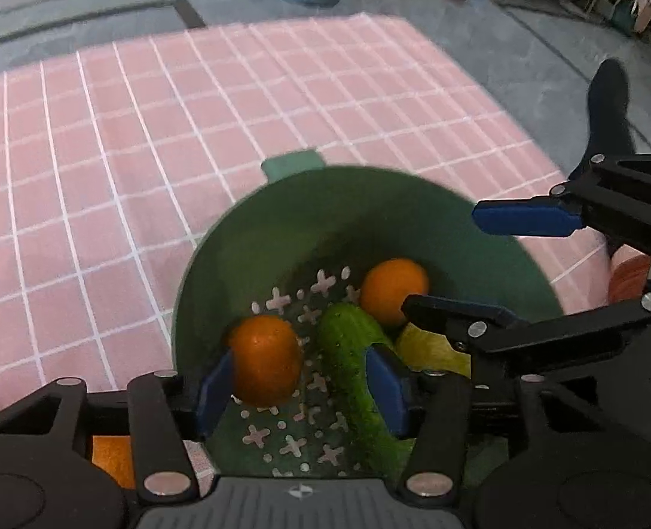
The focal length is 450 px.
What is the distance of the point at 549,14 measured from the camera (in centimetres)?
209.5

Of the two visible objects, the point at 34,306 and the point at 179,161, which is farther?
the point at 179,161

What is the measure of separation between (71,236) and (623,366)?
28.9 cm

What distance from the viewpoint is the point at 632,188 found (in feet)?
0.498

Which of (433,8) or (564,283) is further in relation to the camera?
(433,8)

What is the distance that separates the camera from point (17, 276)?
22.6 cm

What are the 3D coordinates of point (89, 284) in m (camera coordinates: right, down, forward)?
(-0.138, 0.013, 0.238)

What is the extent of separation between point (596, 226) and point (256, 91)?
0.298m

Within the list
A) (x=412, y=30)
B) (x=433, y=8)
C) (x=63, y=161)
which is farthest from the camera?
(x=433, y=8)

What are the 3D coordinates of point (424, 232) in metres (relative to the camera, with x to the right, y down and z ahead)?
(0.057, -0.018, 0.255)

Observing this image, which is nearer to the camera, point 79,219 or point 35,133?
point 79,219

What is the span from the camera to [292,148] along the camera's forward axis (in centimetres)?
33.7

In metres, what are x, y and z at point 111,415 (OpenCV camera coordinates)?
(-0.047, 0.034, 0.087)

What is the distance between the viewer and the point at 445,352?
21.0 centimetres

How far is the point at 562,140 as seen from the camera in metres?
1.264

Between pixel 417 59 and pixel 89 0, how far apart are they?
3.996ft

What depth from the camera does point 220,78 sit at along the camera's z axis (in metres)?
0.364

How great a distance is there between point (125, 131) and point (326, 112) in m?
0.169

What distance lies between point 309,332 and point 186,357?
103 millimetres

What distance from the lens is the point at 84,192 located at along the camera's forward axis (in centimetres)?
26.9

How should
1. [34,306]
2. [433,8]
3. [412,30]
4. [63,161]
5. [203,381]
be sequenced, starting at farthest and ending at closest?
1. [433,8]
2. [412,30]
3. [63,161]
4. [34,306]
5. [203,381]

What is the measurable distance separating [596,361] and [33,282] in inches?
11.08

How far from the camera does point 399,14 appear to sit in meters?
1.447
